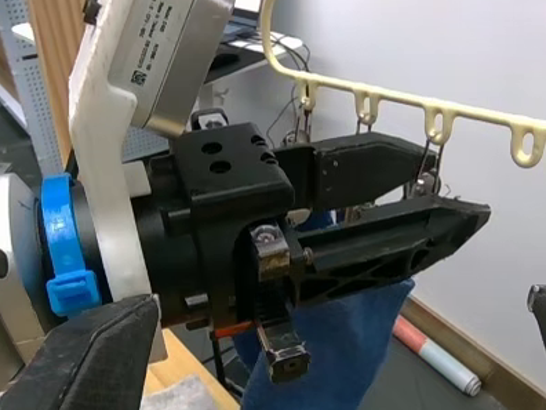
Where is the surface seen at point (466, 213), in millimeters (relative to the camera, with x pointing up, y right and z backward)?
(-3, 67, -184)

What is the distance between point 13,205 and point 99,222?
0.083ft

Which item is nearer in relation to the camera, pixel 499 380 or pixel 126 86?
pixel 126 86

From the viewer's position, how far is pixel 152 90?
5.49 inches

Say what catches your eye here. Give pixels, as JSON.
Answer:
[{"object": "blue sock", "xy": [321, 363]}]

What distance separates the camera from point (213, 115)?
19.6cm

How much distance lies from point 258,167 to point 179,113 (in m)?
0.026

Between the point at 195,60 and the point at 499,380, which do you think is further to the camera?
the point at 499,380

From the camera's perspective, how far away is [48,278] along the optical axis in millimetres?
148

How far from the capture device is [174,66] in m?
0.139

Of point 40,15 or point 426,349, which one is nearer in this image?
point 40,15

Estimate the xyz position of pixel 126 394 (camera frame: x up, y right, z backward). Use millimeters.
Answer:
(-31, -24, -86)

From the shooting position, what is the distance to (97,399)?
0.245ft

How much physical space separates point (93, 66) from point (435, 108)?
0.397 feet

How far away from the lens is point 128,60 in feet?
0.439

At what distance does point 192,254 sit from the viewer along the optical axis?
0.492 feet

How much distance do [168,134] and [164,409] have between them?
0.939 feet

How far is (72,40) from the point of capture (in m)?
0.480
